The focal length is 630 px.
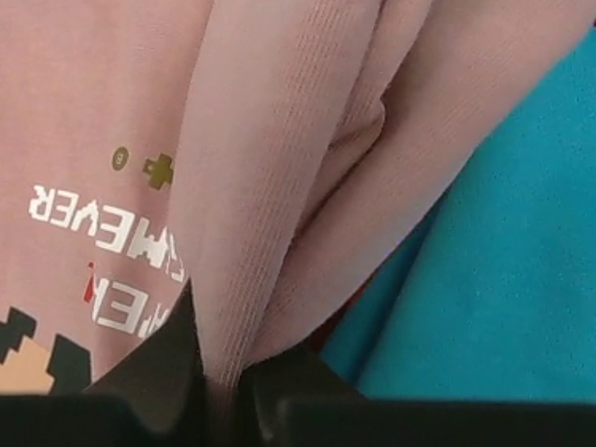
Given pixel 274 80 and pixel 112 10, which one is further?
pixel 112 10

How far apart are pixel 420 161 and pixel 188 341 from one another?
1.82 inches

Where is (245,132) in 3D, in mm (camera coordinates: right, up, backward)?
(-7, 13, -87)

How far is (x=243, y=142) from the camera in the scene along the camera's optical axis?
8.7 centimetres

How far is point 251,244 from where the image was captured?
8.6 centimetres

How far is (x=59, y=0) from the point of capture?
21.2cm

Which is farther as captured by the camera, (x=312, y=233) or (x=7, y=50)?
(x=7, y=50)

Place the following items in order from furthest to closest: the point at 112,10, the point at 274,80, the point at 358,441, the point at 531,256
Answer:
the point at 112,10, the point at 531,256, the point at 274,80, the point at 358,441

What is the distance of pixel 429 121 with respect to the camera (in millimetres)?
99

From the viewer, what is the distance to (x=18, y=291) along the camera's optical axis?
0.206 metres

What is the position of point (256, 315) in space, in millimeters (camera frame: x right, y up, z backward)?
(-6, -13, -89)

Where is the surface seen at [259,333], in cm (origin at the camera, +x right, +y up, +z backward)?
(-0.6, -1.6, -9.2)

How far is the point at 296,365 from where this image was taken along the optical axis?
91 millimetres

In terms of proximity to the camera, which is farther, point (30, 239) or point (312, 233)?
point (30, 239)

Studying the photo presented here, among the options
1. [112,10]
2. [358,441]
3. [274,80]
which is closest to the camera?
[358,441]

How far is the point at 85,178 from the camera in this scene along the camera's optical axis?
0.196m

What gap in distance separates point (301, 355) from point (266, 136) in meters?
0.033

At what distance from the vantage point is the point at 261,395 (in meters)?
0.078

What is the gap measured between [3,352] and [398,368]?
0.133 metres

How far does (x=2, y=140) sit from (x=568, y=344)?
194 mm

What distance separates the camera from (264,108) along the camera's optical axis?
0.085 m

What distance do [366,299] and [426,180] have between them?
8.9 centimetres

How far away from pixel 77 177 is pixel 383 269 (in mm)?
102
